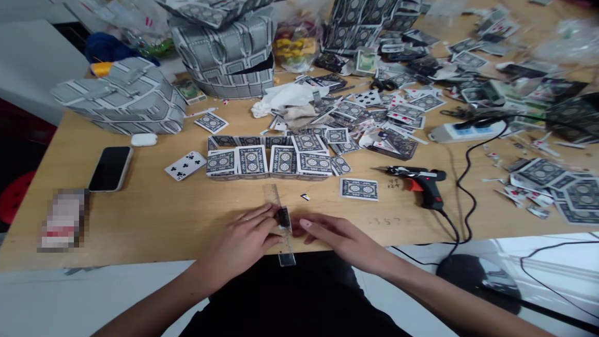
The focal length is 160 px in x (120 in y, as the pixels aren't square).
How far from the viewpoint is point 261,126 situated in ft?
1.424

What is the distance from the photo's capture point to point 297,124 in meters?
0.409

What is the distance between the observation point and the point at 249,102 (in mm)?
447

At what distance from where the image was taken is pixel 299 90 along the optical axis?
430 millimetres

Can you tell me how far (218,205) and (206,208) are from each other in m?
0.025

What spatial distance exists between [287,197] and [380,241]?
212mm

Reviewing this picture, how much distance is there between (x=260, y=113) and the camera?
410mm

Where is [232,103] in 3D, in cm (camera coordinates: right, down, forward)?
(-19.1, -24.2, 43.6)

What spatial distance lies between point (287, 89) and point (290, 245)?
1.579 ft

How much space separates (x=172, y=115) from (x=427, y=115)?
642 mm

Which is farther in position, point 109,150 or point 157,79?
point 109,150

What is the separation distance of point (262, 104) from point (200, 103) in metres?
0.190

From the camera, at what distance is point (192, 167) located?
1.102 feet

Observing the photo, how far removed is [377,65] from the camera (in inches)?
22.24

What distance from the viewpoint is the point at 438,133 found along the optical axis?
468 millimetres

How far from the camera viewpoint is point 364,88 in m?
0.522

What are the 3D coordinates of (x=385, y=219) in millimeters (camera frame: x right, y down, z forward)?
(165, 138, 365)

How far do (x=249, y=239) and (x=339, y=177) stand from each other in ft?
0.825

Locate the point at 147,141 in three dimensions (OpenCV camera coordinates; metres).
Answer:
(-0.382, -0.094, 0.341)
